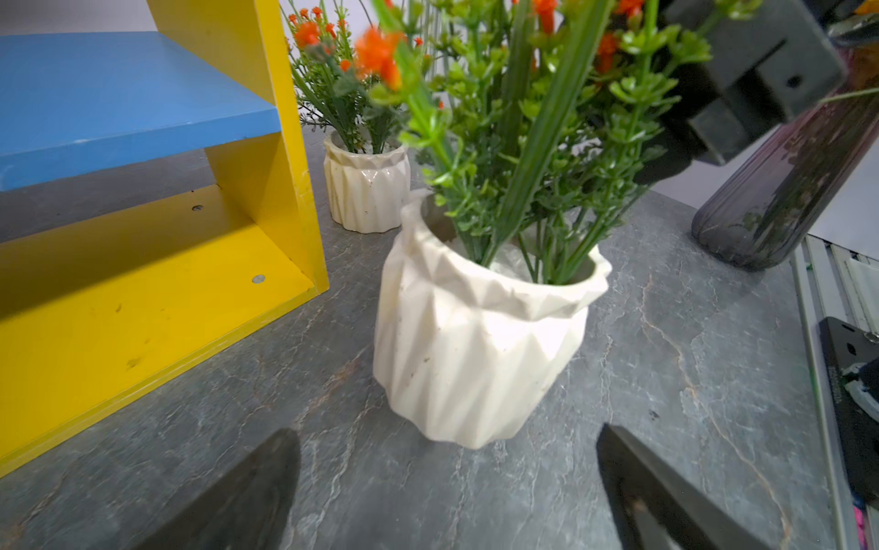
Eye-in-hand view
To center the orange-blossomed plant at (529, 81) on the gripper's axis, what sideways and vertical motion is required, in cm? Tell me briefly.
2.7 cm to the right and 9.4 cm up.

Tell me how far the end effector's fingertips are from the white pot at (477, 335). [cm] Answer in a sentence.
Distance is 3.7 cm.

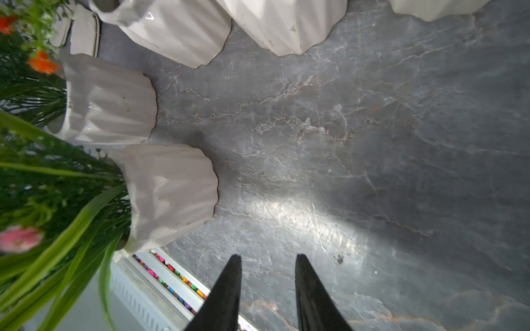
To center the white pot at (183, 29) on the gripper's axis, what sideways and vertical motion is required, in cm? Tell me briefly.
6.8 cm to the left and 10.9 cm up.

